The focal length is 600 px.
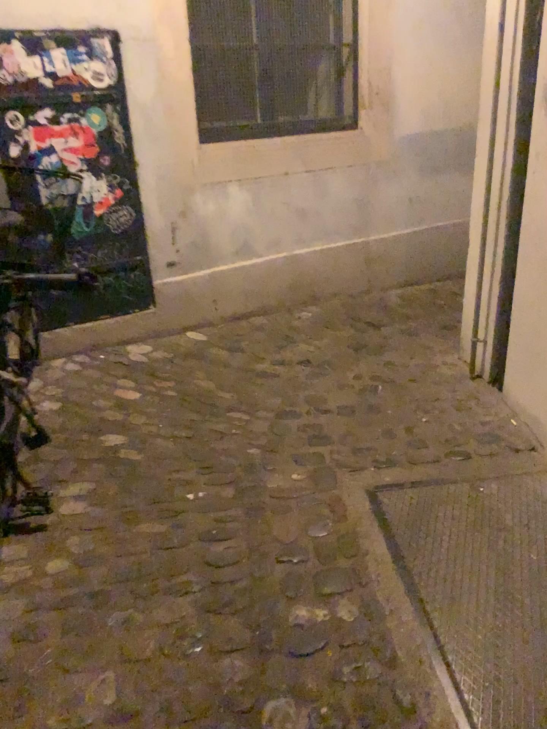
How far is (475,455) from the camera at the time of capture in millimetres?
2086

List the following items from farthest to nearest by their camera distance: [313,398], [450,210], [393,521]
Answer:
[450,210]
[313,398]
[393,521]

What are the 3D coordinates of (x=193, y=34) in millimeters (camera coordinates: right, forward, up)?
(-383, 2926, 1572)

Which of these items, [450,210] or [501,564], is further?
[450,210]

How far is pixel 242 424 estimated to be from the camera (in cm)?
239

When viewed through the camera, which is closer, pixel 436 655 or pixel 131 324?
pixel 436 655

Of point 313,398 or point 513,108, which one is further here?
point 313,398

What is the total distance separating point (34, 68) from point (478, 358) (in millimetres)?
2213

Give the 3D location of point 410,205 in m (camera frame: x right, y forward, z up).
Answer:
(0.89, 3.88, 0.98)

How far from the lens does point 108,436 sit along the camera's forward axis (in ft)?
7.60

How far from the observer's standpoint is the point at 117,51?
8.73ft

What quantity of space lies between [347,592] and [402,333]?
1815mm

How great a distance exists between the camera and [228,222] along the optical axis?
10.6 feet

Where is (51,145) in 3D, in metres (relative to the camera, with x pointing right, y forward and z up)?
(-0.96, 2.61, 0.92)

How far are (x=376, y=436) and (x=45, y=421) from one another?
1300mm

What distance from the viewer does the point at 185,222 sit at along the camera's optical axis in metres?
3.08

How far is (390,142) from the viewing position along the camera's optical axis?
11.9 feet

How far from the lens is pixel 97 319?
2.97m

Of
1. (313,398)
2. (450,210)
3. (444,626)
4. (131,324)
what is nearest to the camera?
(444,626)

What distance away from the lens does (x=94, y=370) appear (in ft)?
9.21

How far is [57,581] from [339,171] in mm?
2700

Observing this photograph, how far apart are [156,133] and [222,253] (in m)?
0.69

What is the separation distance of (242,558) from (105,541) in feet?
1.38
